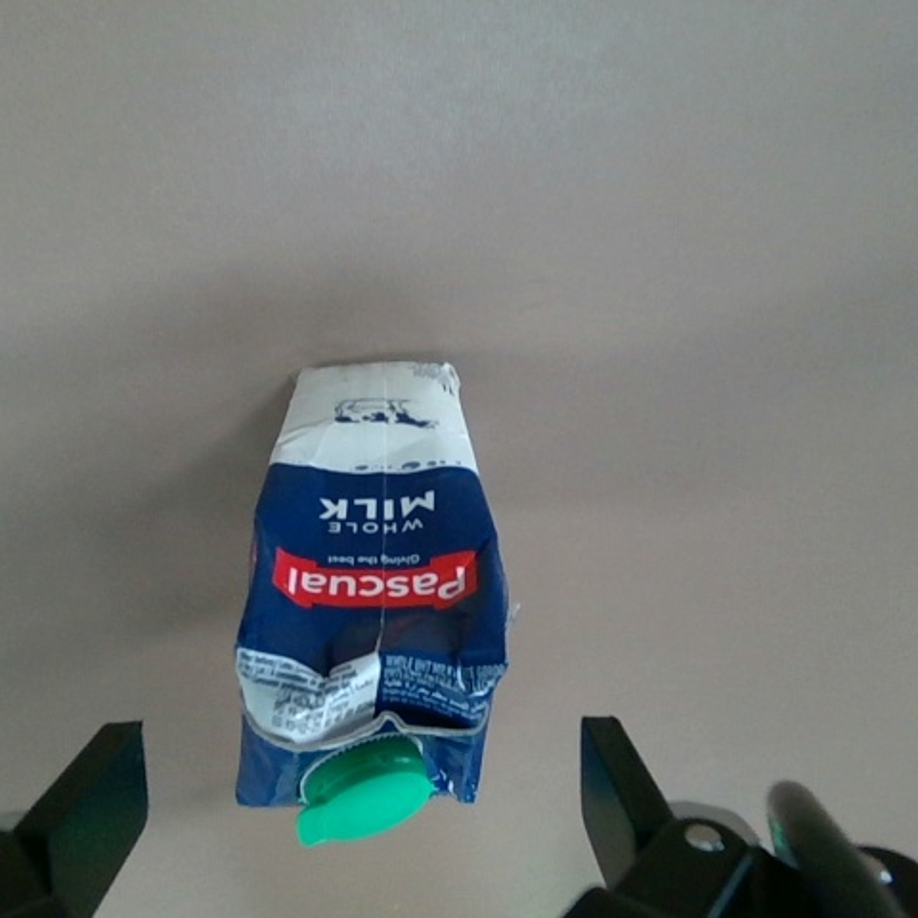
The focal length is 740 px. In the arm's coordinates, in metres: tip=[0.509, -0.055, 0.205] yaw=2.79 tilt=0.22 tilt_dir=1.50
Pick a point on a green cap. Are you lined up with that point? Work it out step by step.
Green cap: pixel (364, 792)
Where the gripper would land: (362, 709)
Error right in the picture ≈ 0.000 m
Error up in the picture ≈ -0.023 m
Picture right, in the arm's axes = (cos(yaw), sin(yaw)) = (cos(2.79), sin(2.79)) = (-0.939, 0.344)
Picture up, in the arm's axes = (-sin(yaw), cos(yaw)) = (-0.344, -0.939)
Move = error right × picture right + error up × picture up = 0.000 × (-0.939, 0.344) + (-0.023) × (-0.344, -0.939) = (0.008, 0.022) m
New position = tip + move = (0.509, -0.055) + (0.008, 0.022) = (0.517, -0.033) m
Distance to move = √(0.008² + 0.022²) = 0.023 m
Lined up (within 0.02 m)? 0.023 ≥ 0.02, so no
